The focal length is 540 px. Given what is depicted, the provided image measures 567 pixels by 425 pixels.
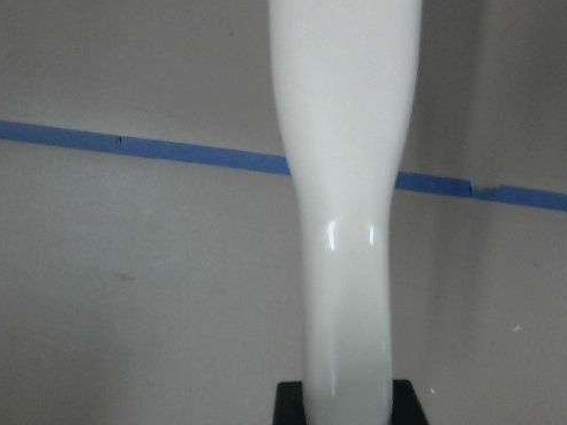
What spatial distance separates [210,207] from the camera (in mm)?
298

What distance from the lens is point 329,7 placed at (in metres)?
0.130

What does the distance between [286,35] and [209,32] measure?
164 mm

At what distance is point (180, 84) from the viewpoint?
288 millimetres

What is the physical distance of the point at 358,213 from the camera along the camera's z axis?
0.135 metres

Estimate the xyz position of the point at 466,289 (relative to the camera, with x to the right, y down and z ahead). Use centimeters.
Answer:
(10.5, 4.4, 30.4)

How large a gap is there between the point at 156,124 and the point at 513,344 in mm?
240

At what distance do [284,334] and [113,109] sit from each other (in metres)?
0.156

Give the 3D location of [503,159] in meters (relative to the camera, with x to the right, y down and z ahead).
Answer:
(0.122, -0.029, 0.293)

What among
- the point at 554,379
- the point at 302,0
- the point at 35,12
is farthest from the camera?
the point at 554,379

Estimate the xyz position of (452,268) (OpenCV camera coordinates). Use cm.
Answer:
(9.6, 3.2, 30.2)

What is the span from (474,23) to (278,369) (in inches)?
8.66

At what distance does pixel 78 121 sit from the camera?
29.2 cm

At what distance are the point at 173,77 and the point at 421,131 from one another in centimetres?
13.6

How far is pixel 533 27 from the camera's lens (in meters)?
0.282

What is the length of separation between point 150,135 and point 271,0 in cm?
17.2

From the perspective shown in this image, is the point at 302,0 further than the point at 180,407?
No

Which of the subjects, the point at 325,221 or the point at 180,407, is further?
the point at 180,407

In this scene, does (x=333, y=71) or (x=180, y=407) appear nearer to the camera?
(x=333, y=71)

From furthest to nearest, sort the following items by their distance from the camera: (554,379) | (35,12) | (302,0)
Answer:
1. (554,379)
2. (35,12)
3. (302,0)

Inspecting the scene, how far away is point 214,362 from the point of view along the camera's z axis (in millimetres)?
311

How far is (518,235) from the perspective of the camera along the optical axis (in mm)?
299

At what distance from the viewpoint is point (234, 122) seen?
0.291 m
